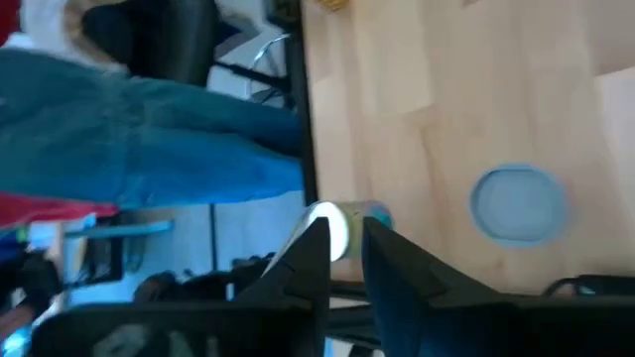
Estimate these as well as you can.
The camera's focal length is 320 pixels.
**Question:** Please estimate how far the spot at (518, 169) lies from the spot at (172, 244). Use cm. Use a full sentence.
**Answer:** Going straight from the spot at (518, 169) to the spot at (172, 244) covers 237.9 cm.

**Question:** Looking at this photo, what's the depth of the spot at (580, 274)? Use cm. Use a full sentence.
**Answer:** As far as I can tell, the spot at (580, 274) is 27.5 cm from the camera.

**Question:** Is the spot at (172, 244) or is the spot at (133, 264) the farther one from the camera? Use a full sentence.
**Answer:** When the spot at (172, 244) and the spot at (133, 264) are compared by camera distance, the farther is the spot at (133, 264).

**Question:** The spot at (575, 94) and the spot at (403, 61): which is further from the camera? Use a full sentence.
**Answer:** Of the two, the spot at (575, 94) and the spot at (403, 61), the farther is the spot at (403, 61).

